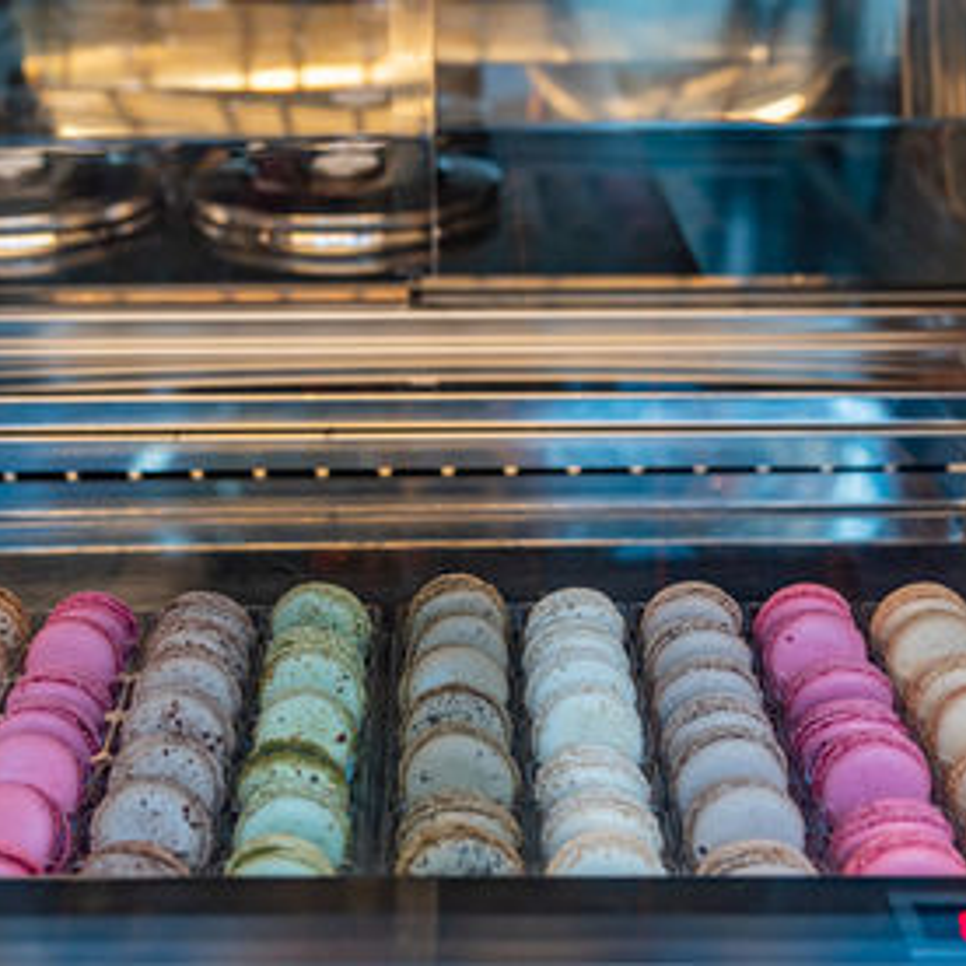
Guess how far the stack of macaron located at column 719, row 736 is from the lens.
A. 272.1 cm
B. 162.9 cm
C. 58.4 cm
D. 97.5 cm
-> D
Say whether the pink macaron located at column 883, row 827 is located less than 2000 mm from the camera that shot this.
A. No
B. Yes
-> B
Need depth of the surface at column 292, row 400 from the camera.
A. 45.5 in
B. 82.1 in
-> A
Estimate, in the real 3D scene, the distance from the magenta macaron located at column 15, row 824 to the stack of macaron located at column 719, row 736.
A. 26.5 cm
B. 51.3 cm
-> A
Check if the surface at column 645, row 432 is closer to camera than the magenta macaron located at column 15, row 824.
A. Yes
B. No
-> B
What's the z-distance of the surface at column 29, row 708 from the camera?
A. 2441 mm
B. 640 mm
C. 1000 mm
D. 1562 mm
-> C
